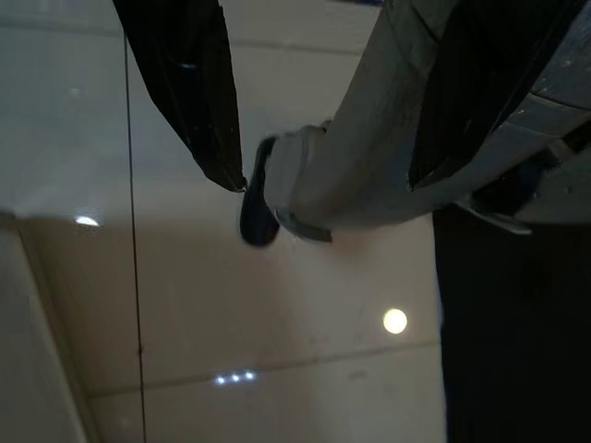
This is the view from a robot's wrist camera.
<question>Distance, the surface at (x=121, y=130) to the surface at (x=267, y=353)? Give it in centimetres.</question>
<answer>43.7</answer>
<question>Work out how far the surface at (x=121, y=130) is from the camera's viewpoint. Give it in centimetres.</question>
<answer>59.7</answer>
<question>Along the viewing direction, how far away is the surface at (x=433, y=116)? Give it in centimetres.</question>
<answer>9.7</answer>
